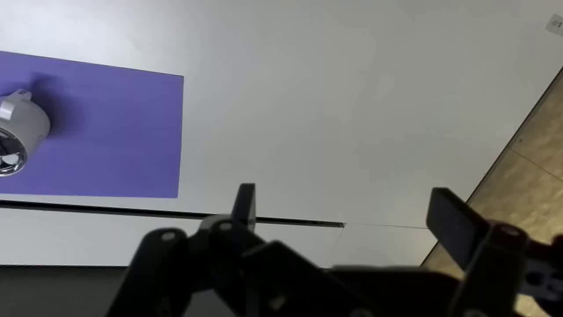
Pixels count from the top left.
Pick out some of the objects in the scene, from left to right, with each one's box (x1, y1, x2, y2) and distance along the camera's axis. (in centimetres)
purple placemat: [0, 52, 183, 198]; 56.3 cm
white mug: [0, 89, 50, 177]; 46.1 cm

